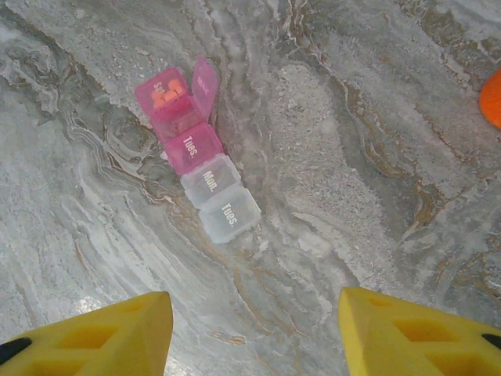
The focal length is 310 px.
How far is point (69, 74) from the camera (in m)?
0.283
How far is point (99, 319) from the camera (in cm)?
7.3
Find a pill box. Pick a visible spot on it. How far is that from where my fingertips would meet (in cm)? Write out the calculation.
Where the fingertips would meet: at (255, 304), depth ≈ 9.3 cm
Pill box: at (196, 157), depth ≈ 22.7 cm
Ahead = object depth - fingertip depth = 22.7 - 9.3 = 13.4 cm
Right of the fingertips ≈ -4.2 cm
Down from the fingertips ≈ -5.9 cm
Total distance = sqrt(ahead^2 + right^2 + down^2) = sqrt(13.4^2 + (-4.2)^2 + (-5.9)^2) = 15.2 cm
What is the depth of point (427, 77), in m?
0.240
